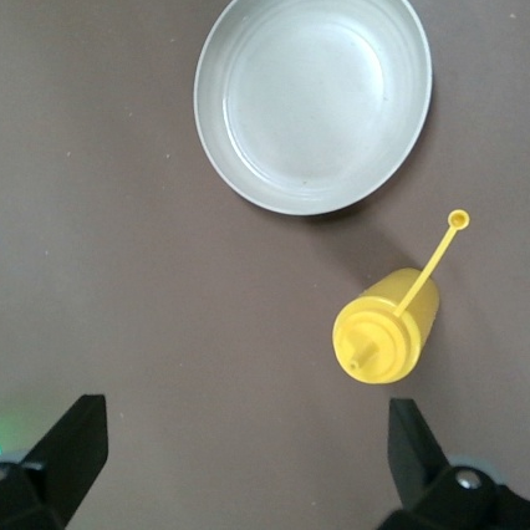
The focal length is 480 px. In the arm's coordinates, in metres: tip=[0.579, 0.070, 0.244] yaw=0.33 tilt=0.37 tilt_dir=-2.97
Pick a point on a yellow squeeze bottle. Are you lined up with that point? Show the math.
Yellow squeeze bottle: at (382, 330)
Going straight down, the gripper lands at: (332, 332)
Error right in the picture ≈ 0.028 m
Error up in the picture ≈ 0.005 m
Picture right, in the arm's axes = (cos(yaw), sin(yaw)) = (cos(0.33), sin(0.33)) = (0.946, 0.324)
Picture up, in the arm's axes = (-sin(yaw), cos(yaw)) = (-0.324, 0.946)
Move = error right · picture right + error up · picture up = 0.028 · (0.946, 0.324) + 0.005 · (-0.324, 0.946) = (0.025, 0.014) m
New position = tip + move = (0.579, 0.070) + (0.025, 0.014) = (0.604, 0.084) m
Length of the move = √(0.025² + 0.014²) = 0.029 m
Lined up (within 0.02 m)? 0.029 ≥ 0.02, so no
